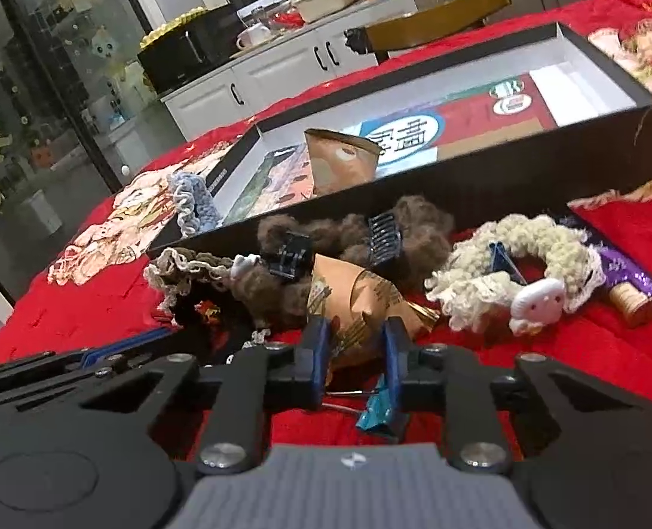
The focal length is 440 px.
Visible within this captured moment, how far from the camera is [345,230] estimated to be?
221 millimetres

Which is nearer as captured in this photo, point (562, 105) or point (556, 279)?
point (556, 279)

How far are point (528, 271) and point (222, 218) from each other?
0.263 meters

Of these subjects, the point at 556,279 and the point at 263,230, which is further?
the point at 263,230

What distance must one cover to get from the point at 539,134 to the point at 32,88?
2071mm

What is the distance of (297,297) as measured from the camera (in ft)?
0.696

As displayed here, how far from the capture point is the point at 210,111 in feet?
6.812

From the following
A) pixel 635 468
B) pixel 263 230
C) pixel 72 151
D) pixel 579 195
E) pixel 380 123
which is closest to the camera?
pixel 635 468

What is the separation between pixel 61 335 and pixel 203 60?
188.9 centimetres

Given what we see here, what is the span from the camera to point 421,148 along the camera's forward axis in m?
0.310

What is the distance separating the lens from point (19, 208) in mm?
1477

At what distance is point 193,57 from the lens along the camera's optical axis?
1.905 m

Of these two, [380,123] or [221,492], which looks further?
[380,123]

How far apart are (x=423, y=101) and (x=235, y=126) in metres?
0.400

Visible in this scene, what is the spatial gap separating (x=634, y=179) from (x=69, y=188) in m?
2.035

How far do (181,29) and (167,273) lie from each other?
6.687 ft

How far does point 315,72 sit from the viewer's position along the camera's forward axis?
5.969 ft

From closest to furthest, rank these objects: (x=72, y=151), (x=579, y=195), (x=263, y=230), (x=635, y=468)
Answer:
(x=635, y=468)
(x=579, y=195)
(x=263, y=230)
(x=72, y=151)

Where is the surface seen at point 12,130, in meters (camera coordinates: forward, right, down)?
(1.451, -1.319, -0.512)

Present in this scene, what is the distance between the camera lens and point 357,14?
5.305ft

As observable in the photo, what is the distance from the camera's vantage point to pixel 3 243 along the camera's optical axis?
139.5 cm

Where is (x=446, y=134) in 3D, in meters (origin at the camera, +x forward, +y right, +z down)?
(0.308, 0.088, -0.095)

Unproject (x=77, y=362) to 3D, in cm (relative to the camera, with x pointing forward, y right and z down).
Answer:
(19.3, -12.3, 5.1)
